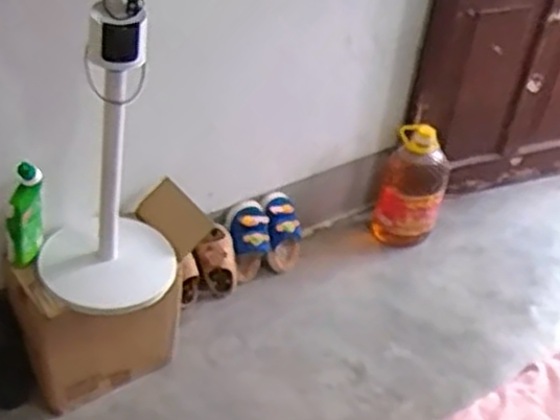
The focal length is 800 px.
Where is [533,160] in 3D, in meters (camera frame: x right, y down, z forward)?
(0.816, -0.168, 2.736)

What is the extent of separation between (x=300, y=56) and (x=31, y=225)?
805 mm

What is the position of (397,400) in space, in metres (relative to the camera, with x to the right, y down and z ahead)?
(0.264, 0.438, 1.934)

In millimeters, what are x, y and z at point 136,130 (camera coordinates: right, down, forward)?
(-336, -187, 1831)

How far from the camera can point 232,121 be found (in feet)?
6.461

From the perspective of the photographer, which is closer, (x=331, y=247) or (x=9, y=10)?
(x=9, y=10)

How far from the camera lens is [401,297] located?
2.274 metres

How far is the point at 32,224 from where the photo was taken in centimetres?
158.0

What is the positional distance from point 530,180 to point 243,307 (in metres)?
1.196

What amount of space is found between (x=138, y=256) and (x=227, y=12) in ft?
1.979

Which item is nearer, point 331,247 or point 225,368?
point 225,368

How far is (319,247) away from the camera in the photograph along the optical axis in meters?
2.411

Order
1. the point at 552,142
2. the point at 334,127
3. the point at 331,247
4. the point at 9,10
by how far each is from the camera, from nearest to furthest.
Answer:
the point at 9,10 → the point at 334,127 → the point at 331,247 → the point at 552,142

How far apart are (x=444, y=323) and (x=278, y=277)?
0.449m

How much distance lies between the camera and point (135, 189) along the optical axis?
1.832 meters

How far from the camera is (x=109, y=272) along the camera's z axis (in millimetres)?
1658

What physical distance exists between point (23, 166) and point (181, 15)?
507 mm

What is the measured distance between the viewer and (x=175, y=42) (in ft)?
5.845

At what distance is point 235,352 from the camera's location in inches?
77.80

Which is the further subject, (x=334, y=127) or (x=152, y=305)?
(x=334, y=127)

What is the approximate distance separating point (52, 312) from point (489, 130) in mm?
1507

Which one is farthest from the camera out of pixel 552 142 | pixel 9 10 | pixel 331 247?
pixel 552 142

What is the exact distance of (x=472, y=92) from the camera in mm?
2337
